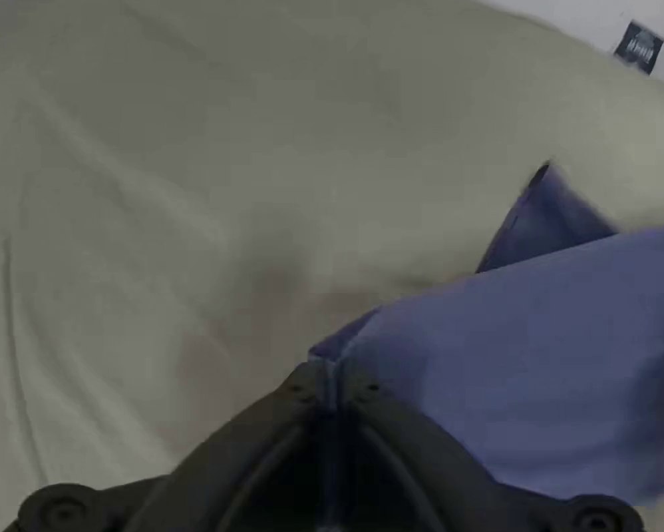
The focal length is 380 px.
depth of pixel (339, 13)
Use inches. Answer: 20.2
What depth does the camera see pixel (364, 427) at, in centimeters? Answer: 8.7
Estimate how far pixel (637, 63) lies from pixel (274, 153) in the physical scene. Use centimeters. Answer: 129.8
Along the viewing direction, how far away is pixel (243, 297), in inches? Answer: 9.8
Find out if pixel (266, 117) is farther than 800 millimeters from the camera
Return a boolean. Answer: false
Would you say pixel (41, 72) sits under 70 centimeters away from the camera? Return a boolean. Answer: true
